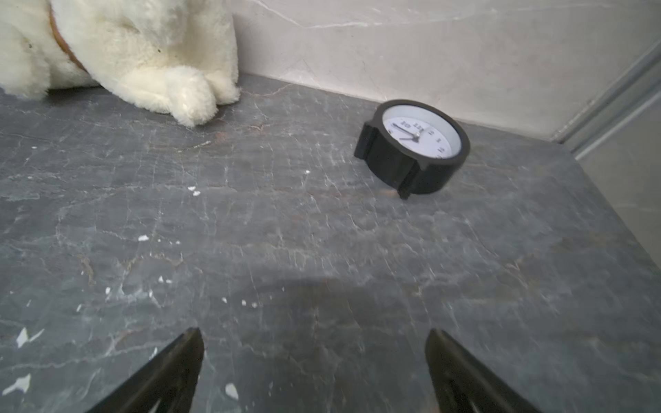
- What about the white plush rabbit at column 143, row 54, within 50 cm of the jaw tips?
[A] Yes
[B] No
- [A]
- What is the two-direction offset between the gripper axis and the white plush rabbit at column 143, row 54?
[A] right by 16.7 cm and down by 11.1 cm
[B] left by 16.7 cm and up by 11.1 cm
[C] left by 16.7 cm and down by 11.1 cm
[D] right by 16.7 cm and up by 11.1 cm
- [B]
